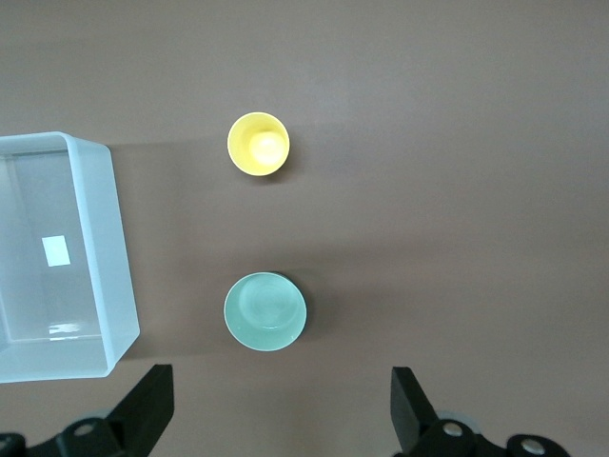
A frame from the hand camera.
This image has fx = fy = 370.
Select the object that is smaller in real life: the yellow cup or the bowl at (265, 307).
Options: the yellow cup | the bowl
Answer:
the yellow cup
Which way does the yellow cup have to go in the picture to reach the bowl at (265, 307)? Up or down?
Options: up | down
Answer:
down
